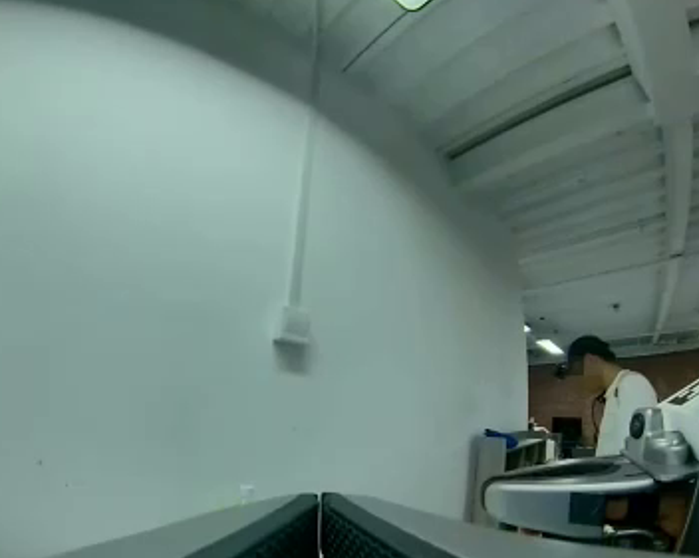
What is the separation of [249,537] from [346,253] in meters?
0.985

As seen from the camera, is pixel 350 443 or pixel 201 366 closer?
pixel 201 366

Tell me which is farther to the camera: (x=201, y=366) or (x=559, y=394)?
(x=559, y=394)

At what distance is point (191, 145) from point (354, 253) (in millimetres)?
606

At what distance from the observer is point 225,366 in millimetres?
644

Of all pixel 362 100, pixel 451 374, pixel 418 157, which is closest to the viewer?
pixel 451 374

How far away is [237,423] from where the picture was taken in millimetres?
613

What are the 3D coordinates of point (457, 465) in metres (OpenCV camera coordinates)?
(0.515, 0.817, 1.154)

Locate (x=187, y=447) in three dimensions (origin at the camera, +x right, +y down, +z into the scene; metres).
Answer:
(-0.351, 0.354, 0.521)

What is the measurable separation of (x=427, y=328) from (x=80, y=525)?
1.281m

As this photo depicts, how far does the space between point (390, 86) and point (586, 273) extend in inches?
111.13

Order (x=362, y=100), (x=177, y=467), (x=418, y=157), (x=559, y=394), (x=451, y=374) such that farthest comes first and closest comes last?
(x=559, y=394)
(x=418, y=157)
(x=362, y=100)
(x=451, y=374)
(x=177, y=467)

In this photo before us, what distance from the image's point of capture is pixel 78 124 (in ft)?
1.853

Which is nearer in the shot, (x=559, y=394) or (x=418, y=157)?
(x=418, y=157)

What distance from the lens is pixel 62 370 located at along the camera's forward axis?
41.4 cm

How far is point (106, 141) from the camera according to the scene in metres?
0.604

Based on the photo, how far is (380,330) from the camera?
1.036 m

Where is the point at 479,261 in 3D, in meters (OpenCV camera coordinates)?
(0.794, -0.128, 1.818)

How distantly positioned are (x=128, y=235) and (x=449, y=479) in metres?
1.451

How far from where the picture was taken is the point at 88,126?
582mm

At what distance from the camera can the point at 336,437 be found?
783 mm

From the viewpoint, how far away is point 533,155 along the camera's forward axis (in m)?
1.561

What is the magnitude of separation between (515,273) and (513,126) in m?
1.127
